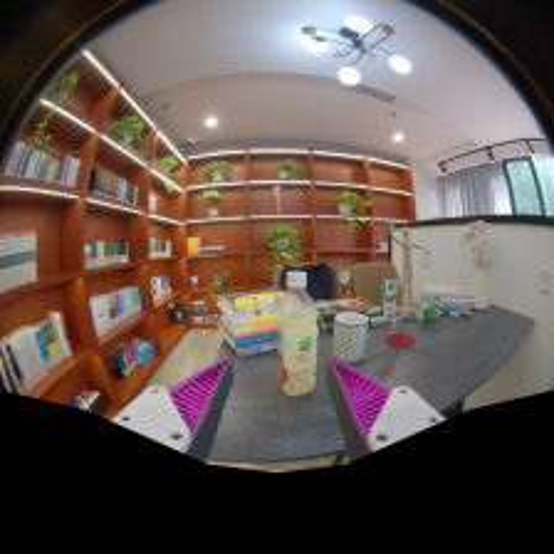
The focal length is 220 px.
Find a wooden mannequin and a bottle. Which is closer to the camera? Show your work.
Wooden mannequin: pixel (406, 307), depth ≈ 71.9 cm
Bottle: pixel (298, 312), depth ≈ 31.7 cm
Depths: 31.7 < 71.9
Closer: bottle
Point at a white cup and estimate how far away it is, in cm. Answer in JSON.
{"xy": [349, 330], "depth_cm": 43.0}
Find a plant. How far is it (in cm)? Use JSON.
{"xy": [223, 169], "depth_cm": 236.7}
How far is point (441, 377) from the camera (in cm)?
30.4
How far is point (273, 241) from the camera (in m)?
2.570
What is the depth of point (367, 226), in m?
2.768
